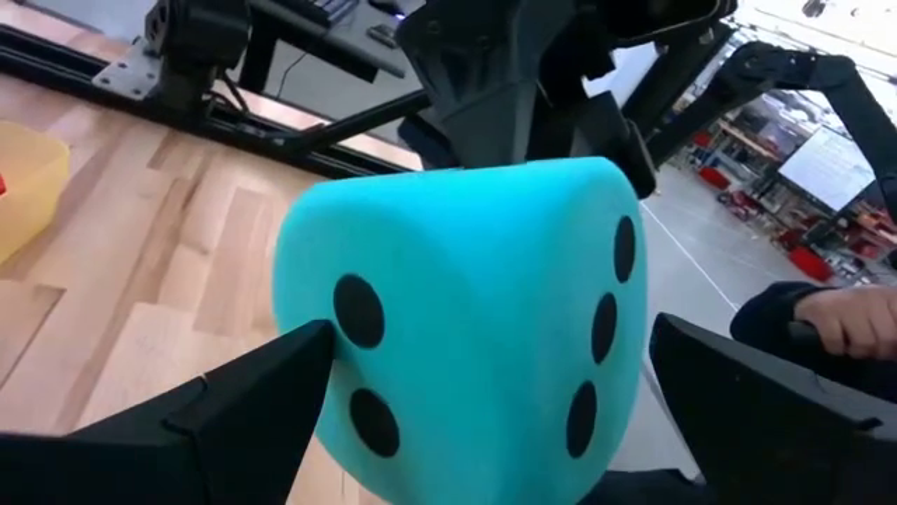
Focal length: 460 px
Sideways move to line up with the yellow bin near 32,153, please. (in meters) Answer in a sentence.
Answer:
The lateral offset of the yellow bin near 32,153 from the gripper fingertips is 0.335 m to the left.
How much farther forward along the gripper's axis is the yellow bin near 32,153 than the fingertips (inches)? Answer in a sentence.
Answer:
In the pointing direction, the distance still to close between the jaws and the yellow bin near 32,153 is 10.0 in.
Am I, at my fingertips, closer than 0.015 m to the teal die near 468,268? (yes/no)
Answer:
No
